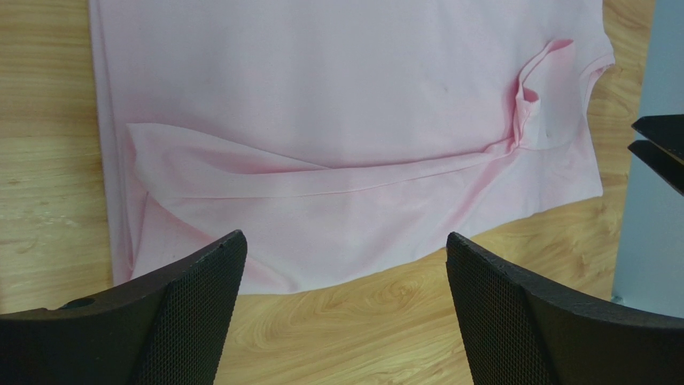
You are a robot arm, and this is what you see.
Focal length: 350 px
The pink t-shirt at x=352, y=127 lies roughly 0.14 metres from the fingertips.
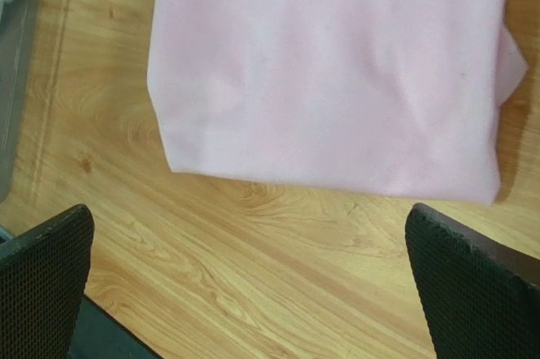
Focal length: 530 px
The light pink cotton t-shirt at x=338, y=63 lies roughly 0.17 metres from the fingertips.
